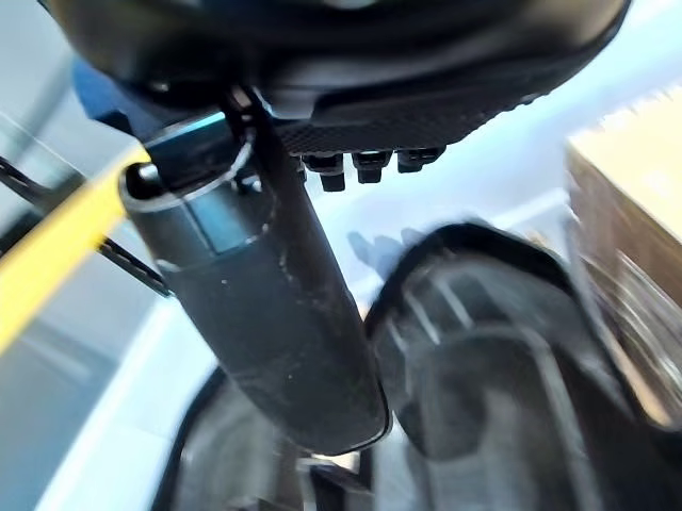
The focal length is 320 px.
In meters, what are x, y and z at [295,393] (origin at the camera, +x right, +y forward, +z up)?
(-0.010, 0.075, -0.030)

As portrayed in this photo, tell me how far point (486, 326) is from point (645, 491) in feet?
0.23

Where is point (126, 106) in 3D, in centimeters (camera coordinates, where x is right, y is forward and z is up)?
(-3.4, 5.2, 2.6)

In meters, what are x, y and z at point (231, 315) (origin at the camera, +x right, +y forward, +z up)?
(-0.021, 0.063, -0.010)

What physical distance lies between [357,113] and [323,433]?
76mm

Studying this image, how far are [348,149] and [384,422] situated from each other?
72 millimetres

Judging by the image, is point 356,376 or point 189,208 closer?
point 189,208

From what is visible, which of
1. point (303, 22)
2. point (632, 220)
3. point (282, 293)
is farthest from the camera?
point (632, 220)

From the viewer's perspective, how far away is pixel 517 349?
5.16 inches

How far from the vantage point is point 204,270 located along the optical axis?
0.189 ft

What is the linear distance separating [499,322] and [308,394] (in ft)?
0.34

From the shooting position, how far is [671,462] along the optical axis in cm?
9.4

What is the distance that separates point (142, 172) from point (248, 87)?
0.079 feet

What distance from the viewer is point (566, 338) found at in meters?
0.13

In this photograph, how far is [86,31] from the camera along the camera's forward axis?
0.04 meters

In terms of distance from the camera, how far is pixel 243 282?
6.0cm

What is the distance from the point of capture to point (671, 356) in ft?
0.36

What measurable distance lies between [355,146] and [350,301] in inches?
1.38

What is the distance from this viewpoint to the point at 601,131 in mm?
162

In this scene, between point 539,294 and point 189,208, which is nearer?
point 189,208

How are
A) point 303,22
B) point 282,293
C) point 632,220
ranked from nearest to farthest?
point 303,22
point 282,293
point 632,220

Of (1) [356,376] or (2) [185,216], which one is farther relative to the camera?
(1) [356,376]

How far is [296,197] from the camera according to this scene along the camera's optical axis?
0.06 metres
